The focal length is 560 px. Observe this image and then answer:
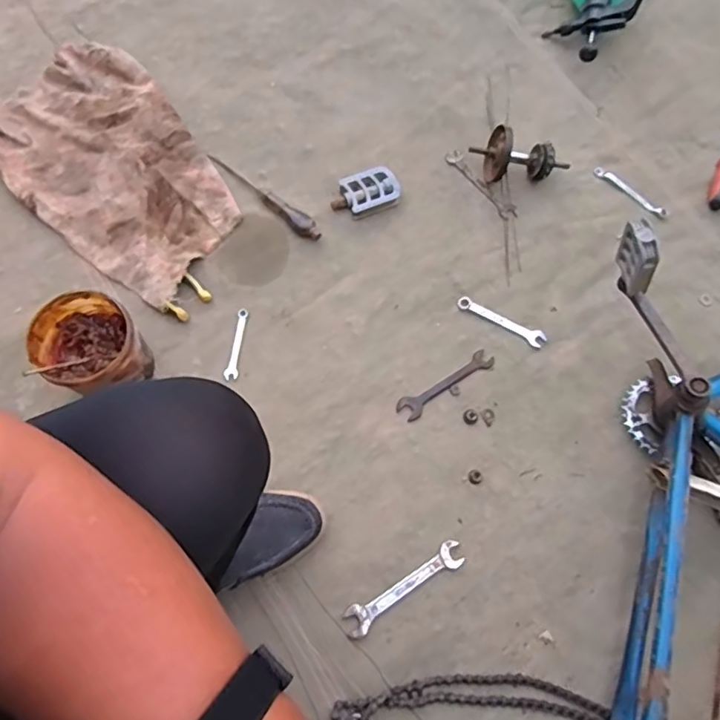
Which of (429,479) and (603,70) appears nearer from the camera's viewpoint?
(429,479)

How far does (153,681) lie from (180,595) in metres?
0.033

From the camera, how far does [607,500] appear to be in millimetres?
787

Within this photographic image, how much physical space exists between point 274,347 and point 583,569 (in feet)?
1.738

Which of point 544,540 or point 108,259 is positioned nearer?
point 544,540

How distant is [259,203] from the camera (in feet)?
2.986

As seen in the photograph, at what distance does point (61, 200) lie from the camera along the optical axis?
88.4cm

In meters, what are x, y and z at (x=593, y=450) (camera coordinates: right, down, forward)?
(0.336, 0.131, 0.806)

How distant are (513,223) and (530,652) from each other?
63.2cm

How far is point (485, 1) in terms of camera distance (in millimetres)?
1066

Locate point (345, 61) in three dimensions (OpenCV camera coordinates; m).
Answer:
(-0.026, -0.546, 1.025)

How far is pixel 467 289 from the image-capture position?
881mm

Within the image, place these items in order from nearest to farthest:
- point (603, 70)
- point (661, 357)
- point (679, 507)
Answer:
point (679, 507)
point (661, 357)
point (603, 70)

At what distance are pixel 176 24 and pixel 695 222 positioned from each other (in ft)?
3.213

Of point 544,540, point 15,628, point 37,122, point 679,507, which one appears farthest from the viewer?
point 37,122

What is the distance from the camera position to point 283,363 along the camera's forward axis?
83.4 cm

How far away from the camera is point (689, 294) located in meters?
0.900

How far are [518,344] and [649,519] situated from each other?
298 mm

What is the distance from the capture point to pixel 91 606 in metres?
0.225

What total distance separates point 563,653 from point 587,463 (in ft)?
0.824

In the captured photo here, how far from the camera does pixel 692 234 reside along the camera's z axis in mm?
933

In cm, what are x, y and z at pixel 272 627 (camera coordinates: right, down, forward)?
(-11.1, 34.1, 71.4)

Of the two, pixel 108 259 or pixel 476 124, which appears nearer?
pixel 108 259
